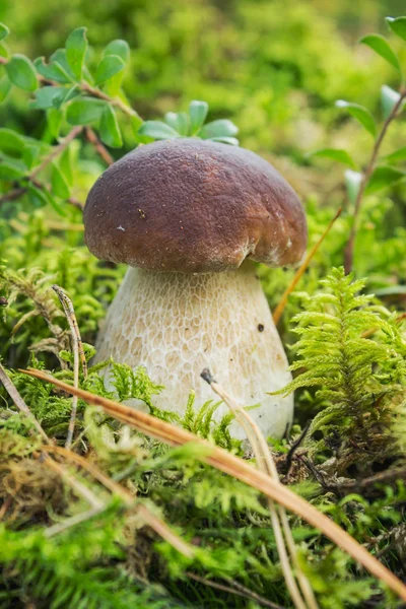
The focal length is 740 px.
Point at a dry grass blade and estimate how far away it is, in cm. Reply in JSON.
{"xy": [301, 271], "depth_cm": 25.3}
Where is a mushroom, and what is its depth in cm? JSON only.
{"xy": [198, 270], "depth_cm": 19.4}
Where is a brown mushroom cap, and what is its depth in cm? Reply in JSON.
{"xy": [194, 209], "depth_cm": 19.0}
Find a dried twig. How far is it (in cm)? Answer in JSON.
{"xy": [76, 355], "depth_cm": 19.7}
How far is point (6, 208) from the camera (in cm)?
28.9
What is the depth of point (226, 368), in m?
0.21
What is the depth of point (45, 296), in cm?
22.5
